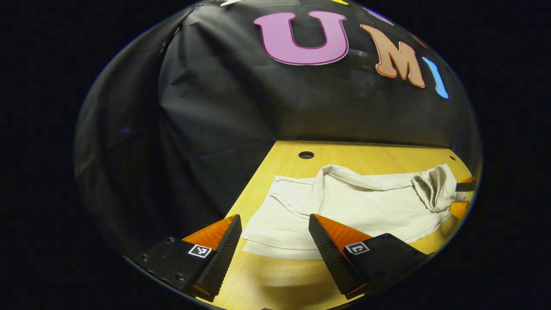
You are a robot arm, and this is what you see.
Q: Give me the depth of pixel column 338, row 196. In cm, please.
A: It's 24.8 cm away.
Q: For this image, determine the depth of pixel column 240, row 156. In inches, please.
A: Roughly 21.1 in from the viewpoint.
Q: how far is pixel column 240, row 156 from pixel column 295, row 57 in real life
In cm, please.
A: About 46.0 cm, straight-line.
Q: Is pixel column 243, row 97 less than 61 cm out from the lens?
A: yes
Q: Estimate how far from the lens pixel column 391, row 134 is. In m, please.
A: That's 0.402 m.
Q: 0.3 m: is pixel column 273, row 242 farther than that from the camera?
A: no
